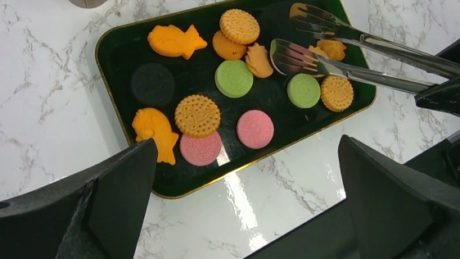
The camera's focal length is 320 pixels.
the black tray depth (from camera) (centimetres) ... 33.6
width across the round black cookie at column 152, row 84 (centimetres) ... 4.5
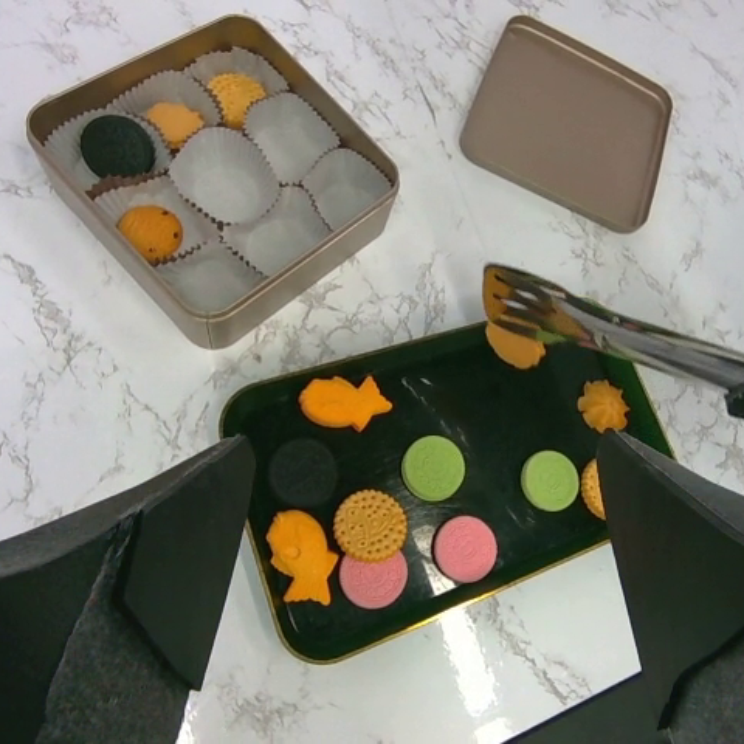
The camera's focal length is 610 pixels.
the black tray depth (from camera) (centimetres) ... 45.5
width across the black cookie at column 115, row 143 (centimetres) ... 4.7
